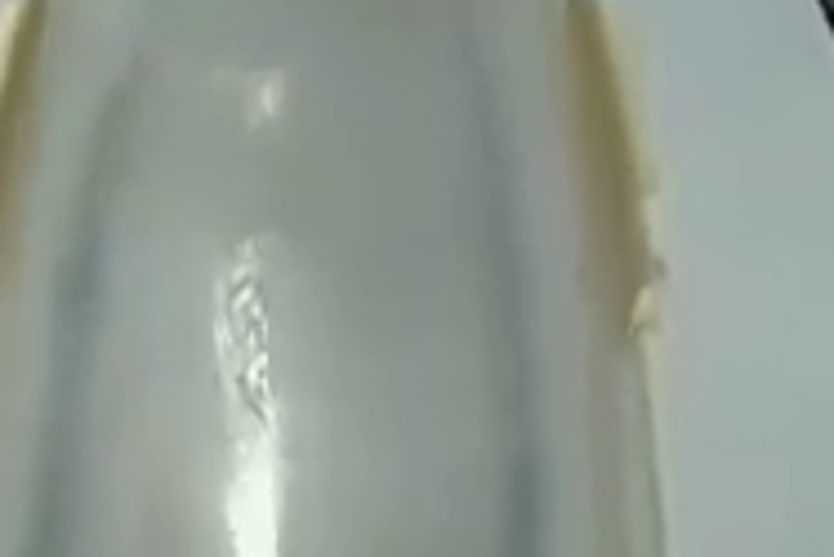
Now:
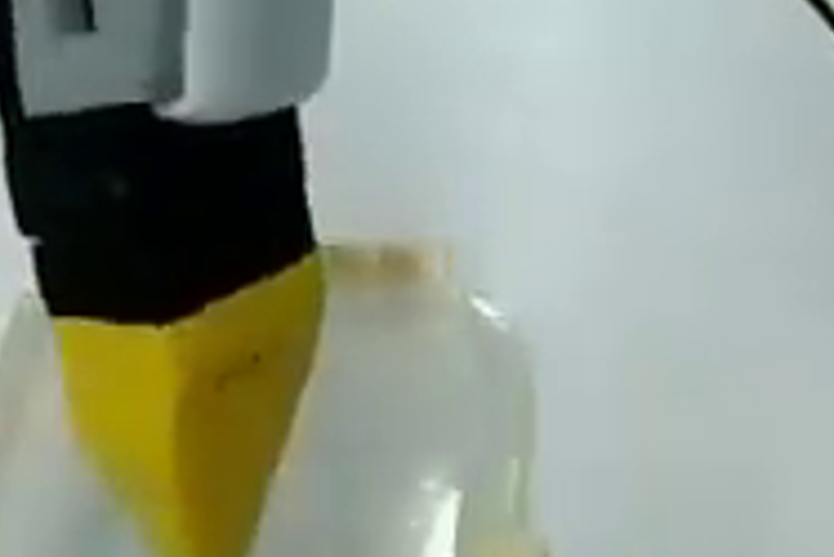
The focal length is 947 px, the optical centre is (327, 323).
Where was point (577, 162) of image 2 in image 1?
out of view
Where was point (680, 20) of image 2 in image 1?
out of view
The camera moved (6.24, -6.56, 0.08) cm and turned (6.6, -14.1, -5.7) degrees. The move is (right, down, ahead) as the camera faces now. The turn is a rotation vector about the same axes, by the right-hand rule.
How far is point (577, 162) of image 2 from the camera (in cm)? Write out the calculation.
Same point in image 1: out of view, so can't triangulate
Depth ≈ 29.6 cm
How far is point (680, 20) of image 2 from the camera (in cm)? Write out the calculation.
Same point in image 1: out of view, so can't triangulate
Depth ≈ 33.2 cm
